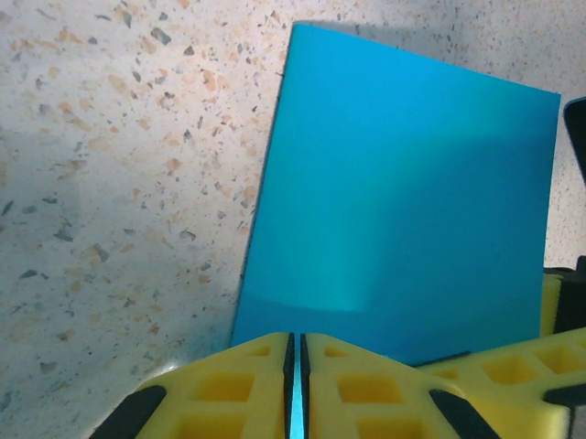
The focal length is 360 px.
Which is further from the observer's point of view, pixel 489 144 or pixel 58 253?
pixel 489 144

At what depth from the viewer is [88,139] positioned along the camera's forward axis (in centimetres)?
8.2

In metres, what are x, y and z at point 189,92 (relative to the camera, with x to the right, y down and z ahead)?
(-0.028, -0.034, 0.096)

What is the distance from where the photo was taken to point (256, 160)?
110 millimetres

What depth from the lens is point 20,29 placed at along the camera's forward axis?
7.3 centimetres

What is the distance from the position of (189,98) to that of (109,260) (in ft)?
0.153

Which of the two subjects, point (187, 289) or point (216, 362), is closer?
point (216, 362)

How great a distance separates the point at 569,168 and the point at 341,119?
0.292 m

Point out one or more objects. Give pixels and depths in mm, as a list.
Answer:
- paper (403, 202): 116 mm

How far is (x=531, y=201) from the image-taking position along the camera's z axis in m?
0.122

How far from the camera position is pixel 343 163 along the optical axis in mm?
115

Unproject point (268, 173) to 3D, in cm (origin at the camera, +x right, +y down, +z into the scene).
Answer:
(-0.8, -1.4, 11.1)

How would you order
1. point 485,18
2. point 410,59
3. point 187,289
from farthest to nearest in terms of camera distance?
point 485,18
point 410,59
point 187,289

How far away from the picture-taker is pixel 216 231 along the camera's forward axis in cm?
10.3

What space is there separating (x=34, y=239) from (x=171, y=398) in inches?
1.85

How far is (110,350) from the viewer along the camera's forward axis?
0.088 metres

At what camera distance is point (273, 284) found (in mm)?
109

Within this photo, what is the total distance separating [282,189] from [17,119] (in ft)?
0.220
